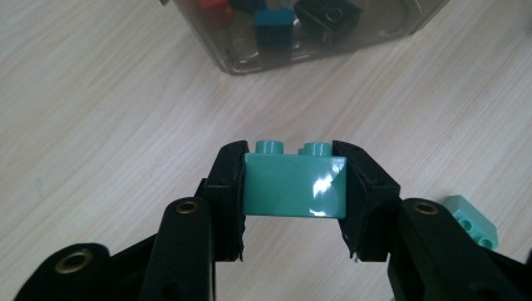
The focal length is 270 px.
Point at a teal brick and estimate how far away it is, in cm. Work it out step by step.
Position in the image: (295, 192)
Endpoints: (294, 216), (296, 155)
Apparent span = √((296 − 294)² + (216 − 155)²) = 61 px
True span ≈ 2.0 cm
Distance from the camera = focal length × true span / apparent span = 270 × 2.0 / 61 = 8.9 cm
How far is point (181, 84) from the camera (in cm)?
25.2
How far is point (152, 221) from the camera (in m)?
0.225
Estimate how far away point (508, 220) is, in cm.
20.6
